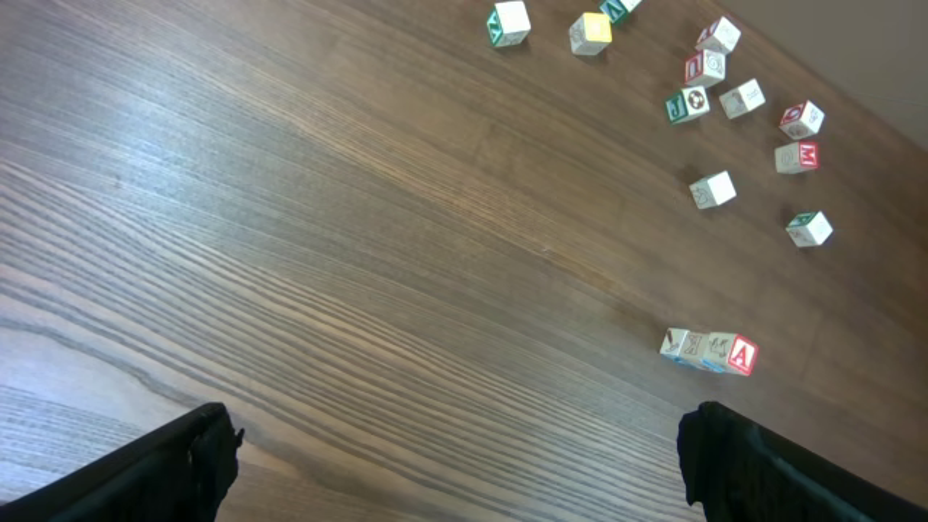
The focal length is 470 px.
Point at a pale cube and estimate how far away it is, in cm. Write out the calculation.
Pixel: (809, 229)
Opposite edges: (799, 213), (819, 244)
Span in pixels = √((819 - 799)² + (244 - 213)²) = 37 px
Physical span ≈ 4.2 cm
Distance from the camera = focal length × physical span / span in pixels = 470 × 4.2 / 37 = 53.4 cm
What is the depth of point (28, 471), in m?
0.346
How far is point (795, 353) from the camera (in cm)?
56.1
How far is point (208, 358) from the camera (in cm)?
38.4
